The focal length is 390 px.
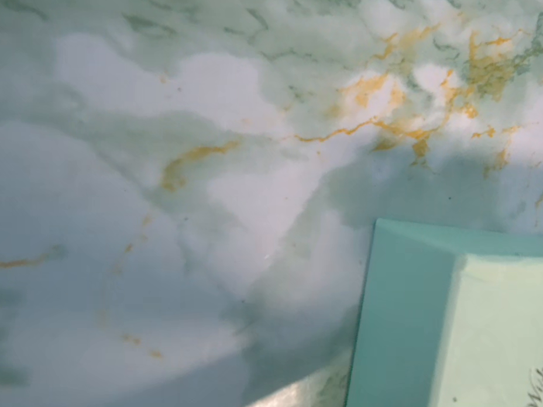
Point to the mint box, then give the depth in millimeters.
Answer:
(515, 383), 91 millimeters

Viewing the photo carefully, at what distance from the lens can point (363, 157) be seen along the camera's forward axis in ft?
0.353

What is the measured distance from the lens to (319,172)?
10.4 centimetres

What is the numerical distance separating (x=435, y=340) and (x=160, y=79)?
0.262 ft

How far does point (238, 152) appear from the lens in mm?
97

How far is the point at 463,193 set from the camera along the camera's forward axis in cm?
12.2

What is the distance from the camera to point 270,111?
9.8 centimetres

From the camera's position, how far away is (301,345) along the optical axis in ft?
0.349

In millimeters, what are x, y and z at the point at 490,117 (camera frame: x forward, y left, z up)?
(122, -74, 28)

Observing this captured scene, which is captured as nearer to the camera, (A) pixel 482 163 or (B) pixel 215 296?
(B) pixel 215 296

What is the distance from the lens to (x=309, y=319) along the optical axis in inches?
4.20

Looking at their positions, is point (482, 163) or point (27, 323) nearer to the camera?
point (27, 323)

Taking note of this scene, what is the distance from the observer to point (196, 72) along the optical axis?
0.302 ft

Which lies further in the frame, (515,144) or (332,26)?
(515,144)

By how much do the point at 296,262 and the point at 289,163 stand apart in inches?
0.95

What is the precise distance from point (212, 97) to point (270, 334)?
0.184 feet

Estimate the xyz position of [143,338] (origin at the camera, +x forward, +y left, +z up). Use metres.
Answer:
(0.094, 0.027, -0.028)
